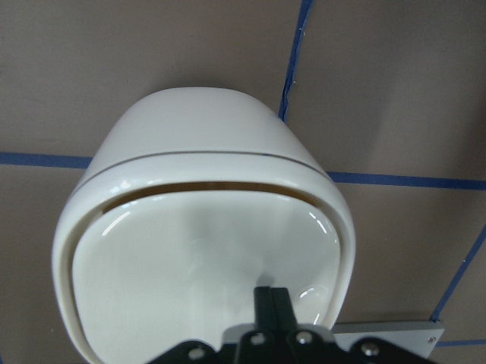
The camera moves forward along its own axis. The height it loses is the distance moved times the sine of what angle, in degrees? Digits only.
58
